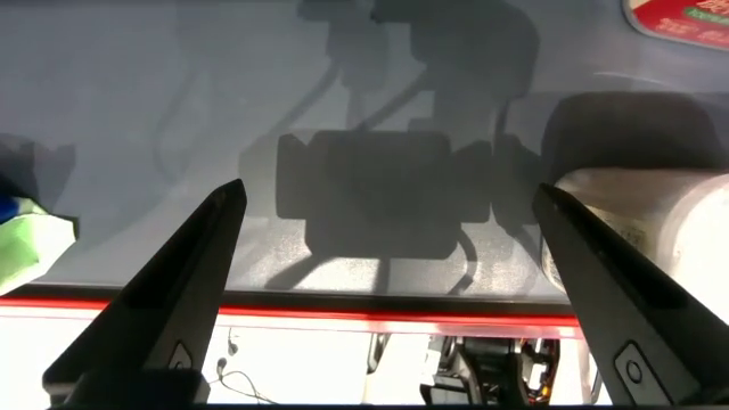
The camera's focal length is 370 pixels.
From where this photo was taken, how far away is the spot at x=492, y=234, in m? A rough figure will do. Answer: Close to 0.17 m.
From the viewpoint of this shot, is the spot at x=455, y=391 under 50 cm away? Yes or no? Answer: no
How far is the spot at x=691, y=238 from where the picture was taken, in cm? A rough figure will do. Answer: The depth is 9 cm.
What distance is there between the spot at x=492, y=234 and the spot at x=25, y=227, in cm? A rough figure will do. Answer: approx 21 cm
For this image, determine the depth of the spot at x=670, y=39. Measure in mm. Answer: Roughly 150 mm from the viewpoint.
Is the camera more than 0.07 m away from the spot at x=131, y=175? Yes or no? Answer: yes
